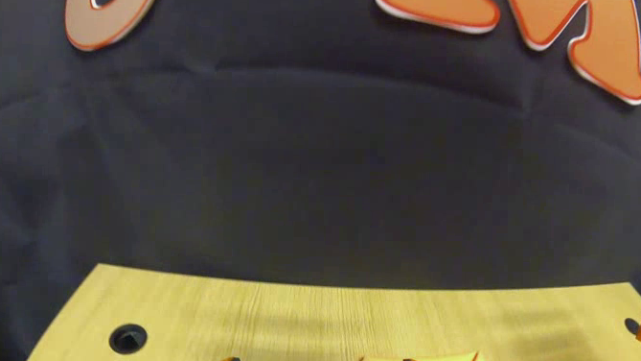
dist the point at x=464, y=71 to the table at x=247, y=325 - 0.399 m
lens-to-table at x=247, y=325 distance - 0.326 m
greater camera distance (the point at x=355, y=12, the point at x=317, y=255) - the point at x=317, y=255
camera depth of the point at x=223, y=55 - 0.268 m
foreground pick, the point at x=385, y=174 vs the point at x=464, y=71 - the point at x=464, y=71
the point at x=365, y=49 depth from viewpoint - 0.266 m
